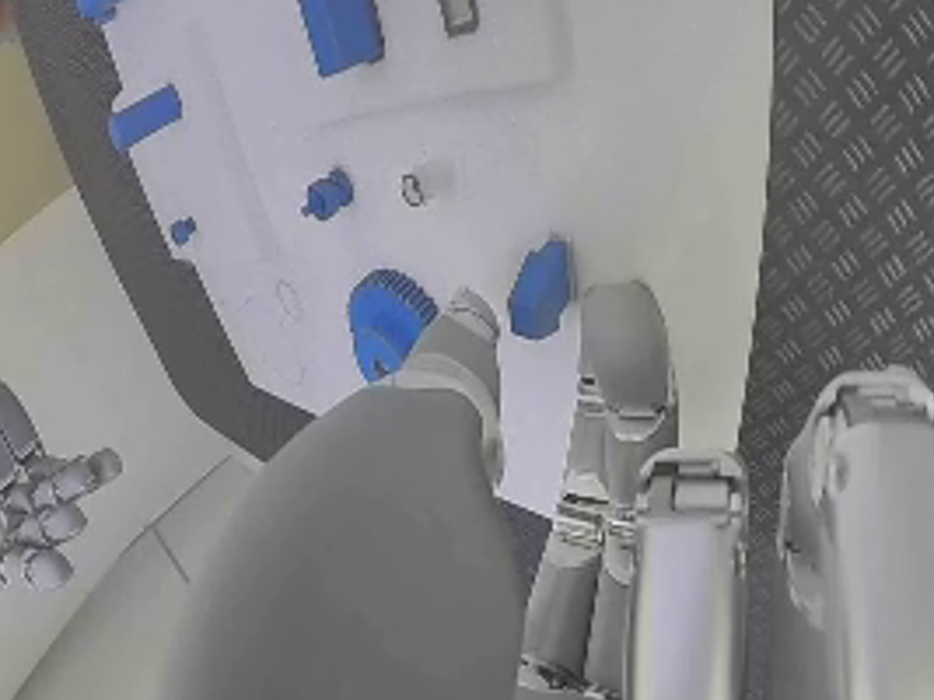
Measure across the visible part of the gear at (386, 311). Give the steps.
Real span ≈ 3.9 cm
Edge pixels: (357, 357), (408, 278)
Span in pixels = √((408 - 357)² + (357 - 278)²) = 94 px
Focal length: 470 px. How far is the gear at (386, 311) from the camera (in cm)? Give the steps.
Distance from the camera = focal length × real span / span in pixels = 470 × 3.9 / 94 = 19.5 cm
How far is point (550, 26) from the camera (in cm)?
9.9
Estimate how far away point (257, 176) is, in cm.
20.7
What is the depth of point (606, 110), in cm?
10.8
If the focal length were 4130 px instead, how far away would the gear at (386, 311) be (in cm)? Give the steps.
Distance from the camera = focal length × real span / span in pixels = 4130 × 3.9 / 94 = 171.4 cm
